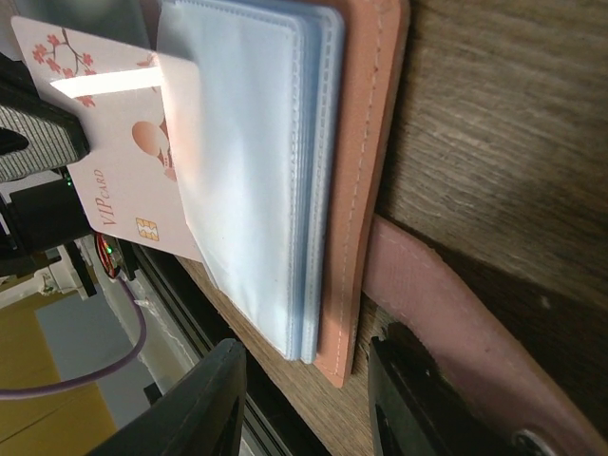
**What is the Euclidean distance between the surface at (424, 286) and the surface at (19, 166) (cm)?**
13 centimeters

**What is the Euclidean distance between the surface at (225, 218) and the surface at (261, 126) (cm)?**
4 centimeters

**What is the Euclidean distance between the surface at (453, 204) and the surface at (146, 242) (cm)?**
13 centimeters

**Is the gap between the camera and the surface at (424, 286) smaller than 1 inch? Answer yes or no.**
No

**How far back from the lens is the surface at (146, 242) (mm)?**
155 millimeters

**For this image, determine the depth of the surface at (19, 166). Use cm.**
12 centimeters

